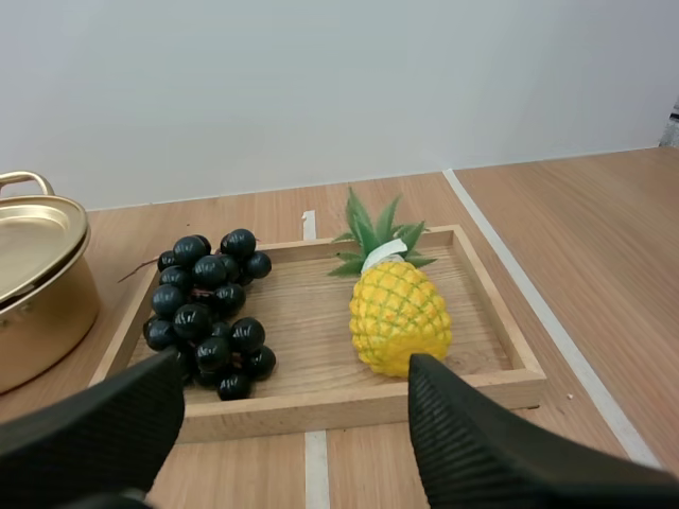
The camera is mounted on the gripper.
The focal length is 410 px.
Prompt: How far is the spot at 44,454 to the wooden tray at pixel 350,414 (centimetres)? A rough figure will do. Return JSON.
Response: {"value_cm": 18}

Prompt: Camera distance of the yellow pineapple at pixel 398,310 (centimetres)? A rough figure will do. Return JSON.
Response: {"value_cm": 22}

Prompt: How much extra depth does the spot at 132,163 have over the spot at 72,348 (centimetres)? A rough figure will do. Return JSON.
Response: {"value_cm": 15}

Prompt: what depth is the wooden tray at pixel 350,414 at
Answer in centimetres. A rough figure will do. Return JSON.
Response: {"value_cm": 23}

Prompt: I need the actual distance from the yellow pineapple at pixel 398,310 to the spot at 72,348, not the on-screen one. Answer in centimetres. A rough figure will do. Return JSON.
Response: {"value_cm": 25}

